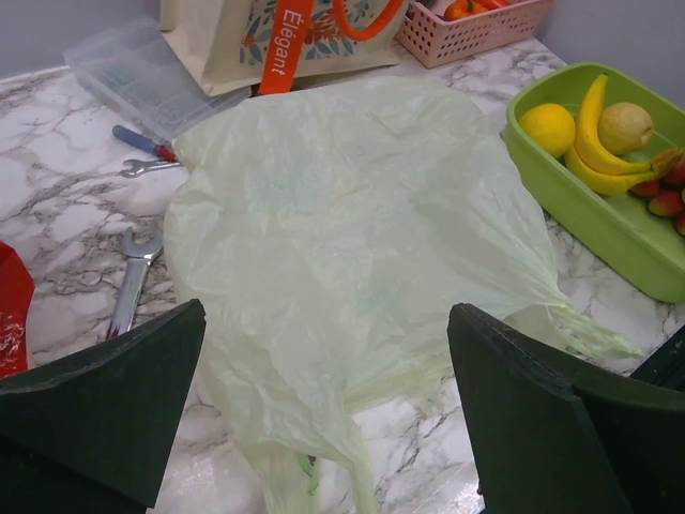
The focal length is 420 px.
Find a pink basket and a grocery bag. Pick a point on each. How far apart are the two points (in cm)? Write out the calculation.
Pink basket: at (436, 42), depth ≈ 64.7 cm
Grocery bag: at (344, 211), depth ≈ 44.2 cm
Difference in the image plane ≈ 32.2 cm
Depth difference = 64.7 - 44.2 = 20.5 cm
Distance = sqrt(difference in the image plane^2 + depth difference^2) = sqrt(32.2^2 + 20.5^2) = 38.2 cm
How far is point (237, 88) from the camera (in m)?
0.526
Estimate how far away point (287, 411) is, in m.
0.297
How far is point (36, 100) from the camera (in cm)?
52.7
